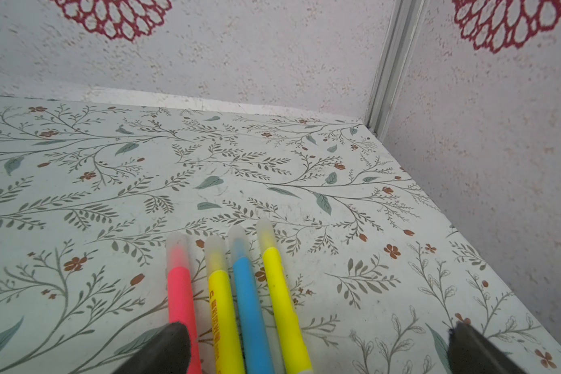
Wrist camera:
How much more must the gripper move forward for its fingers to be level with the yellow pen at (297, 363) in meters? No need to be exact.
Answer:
0.04 metres from the fingertips.
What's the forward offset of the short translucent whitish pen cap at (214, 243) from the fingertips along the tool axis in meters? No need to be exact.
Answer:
Looks like 0.12 metres.
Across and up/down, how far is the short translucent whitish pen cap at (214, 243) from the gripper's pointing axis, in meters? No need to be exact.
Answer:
The in-plane displacement from the gripper axis to the short translucent whitish pen cap at (214, 243) amounts to 0.09 metres left and 0.06 metres down.
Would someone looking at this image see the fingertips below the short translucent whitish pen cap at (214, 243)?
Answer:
Yes.
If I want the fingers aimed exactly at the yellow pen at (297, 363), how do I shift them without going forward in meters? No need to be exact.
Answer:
Move 0.01 metres left and 0.08 metres down.
